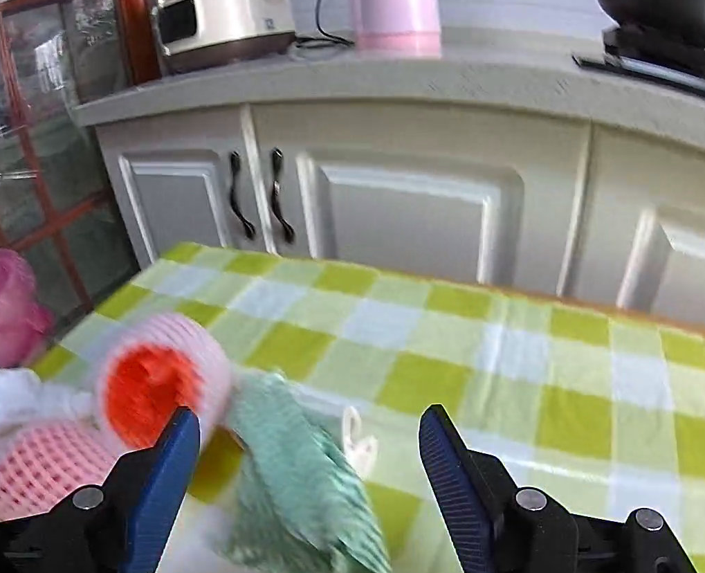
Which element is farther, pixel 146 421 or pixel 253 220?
pixel 253 220

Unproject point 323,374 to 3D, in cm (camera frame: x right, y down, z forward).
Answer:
(-2.1, 6.5, 31.1)

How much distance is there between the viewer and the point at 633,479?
0.207 meters

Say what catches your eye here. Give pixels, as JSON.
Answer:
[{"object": "green net", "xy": [299, 504]}]

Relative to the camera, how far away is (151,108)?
51.3 cm

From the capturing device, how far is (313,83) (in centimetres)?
39.5

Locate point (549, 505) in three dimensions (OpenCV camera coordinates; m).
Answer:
(0.041, 0.043, 0.071)

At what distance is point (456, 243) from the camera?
17.89 inches

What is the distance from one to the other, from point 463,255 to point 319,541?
0.365 meters

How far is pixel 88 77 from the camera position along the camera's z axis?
2.402 feet

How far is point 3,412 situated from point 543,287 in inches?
20.01

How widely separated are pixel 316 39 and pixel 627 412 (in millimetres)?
888

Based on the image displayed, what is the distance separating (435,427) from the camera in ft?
0.358

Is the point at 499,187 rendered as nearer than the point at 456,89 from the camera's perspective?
No

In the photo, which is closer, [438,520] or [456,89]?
[438,520]

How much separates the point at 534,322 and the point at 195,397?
0.915 ft

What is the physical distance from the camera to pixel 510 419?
26.2cm

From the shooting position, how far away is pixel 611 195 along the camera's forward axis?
0.341 metres
